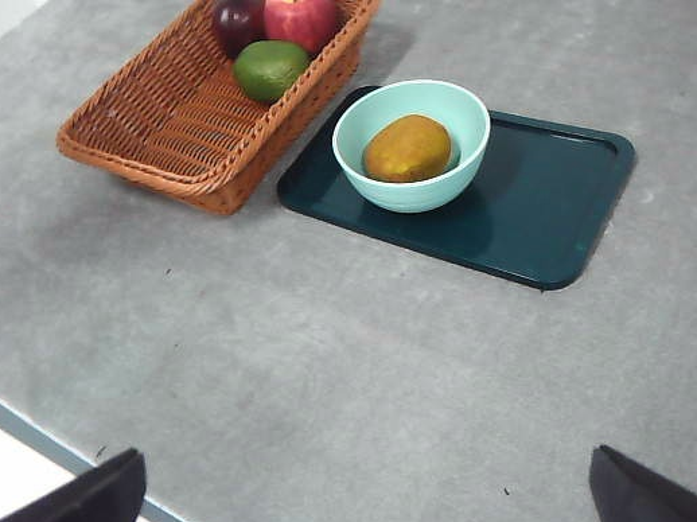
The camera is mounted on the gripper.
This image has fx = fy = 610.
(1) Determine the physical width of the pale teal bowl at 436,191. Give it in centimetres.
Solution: 11.7 centimetres
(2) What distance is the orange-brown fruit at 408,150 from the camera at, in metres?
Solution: 0.463 metres
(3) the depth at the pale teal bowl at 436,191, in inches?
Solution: 17.5 inches
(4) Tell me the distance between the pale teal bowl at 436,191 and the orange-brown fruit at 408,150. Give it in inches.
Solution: 1.8 inches
